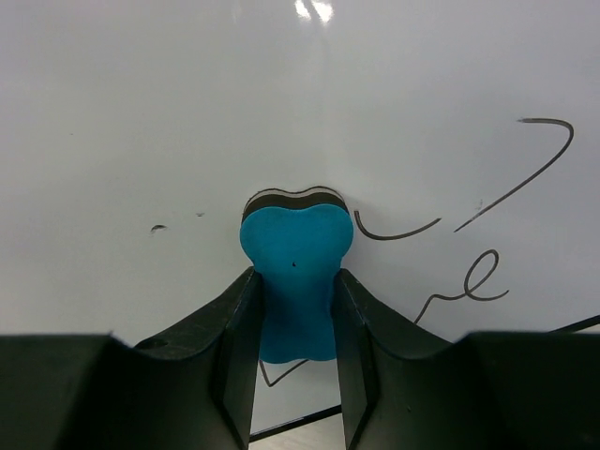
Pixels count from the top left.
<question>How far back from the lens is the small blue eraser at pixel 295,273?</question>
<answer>13.1 cm</answer>
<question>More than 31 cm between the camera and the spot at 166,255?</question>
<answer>no</answer>
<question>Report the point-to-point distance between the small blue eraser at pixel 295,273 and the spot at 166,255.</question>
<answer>6.2 cm</answer>
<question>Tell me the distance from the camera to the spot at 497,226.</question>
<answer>17.2 cm</answer>
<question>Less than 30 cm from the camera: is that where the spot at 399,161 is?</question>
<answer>yes</answer>
